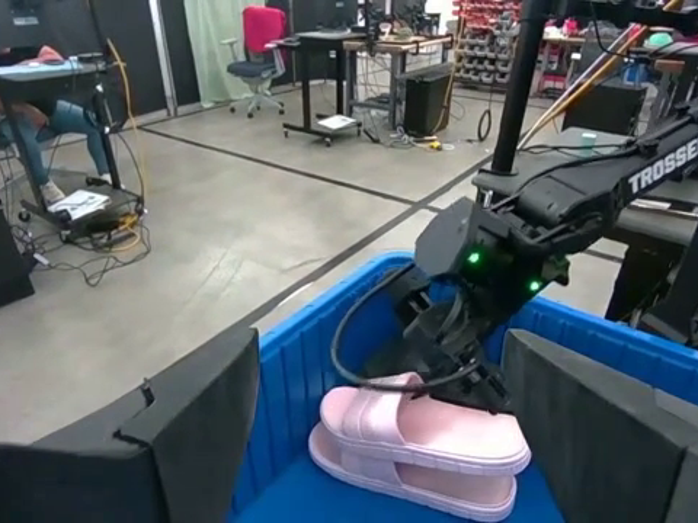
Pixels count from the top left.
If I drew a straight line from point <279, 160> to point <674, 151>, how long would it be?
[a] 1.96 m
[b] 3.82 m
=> [b]
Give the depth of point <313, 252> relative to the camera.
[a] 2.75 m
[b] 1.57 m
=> [a]
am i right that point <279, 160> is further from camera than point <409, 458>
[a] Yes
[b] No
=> [a]
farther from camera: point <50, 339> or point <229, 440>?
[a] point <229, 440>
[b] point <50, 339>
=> [b]
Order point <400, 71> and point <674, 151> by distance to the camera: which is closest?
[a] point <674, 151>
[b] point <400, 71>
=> [a]
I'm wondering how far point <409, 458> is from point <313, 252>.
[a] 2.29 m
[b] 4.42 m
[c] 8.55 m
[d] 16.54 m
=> [a]
